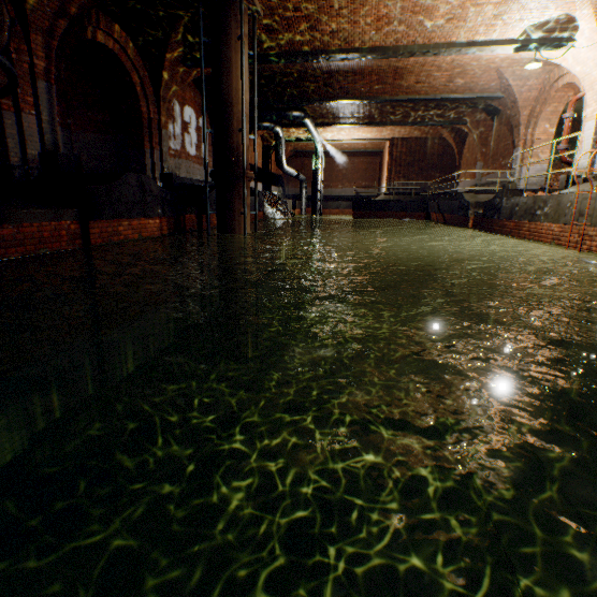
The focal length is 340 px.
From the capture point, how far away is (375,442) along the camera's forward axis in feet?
24.8

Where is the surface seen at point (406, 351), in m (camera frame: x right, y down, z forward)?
(3.70, 1.80, 11.92)

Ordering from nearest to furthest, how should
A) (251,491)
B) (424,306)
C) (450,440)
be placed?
(251,491)
(450,440)
(424,306)

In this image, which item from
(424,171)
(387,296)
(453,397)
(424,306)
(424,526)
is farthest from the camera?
(424,171)

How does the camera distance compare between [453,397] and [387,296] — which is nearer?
[453,397]

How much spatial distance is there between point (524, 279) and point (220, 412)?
8880 millimetres

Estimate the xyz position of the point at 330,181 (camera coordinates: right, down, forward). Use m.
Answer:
(3.28, -12.13, 35.10)

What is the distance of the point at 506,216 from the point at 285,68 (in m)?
9.63

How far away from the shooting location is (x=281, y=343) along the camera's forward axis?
12.4 meters

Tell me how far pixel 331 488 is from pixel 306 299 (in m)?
12.3

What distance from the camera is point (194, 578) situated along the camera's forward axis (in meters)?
4.81

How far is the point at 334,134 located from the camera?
24.1m

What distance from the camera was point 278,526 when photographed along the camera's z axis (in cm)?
567

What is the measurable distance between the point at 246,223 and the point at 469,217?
1023cm

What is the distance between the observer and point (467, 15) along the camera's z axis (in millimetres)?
8880

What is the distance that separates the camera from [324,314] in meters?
16.3

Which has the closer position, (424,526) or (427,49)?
(424,526)

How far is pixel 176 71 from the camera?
37.9ft

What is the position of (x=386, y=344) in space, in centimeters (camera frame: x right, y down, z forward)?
(316, 163, 1255)

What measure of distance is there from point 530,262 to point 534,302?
1.11 meters

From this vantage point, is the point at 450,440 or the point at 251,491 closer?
the point at 251,491

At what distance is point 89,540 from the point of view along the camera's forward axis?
4.97m

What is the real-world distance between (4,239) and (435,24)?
11422 millimetres
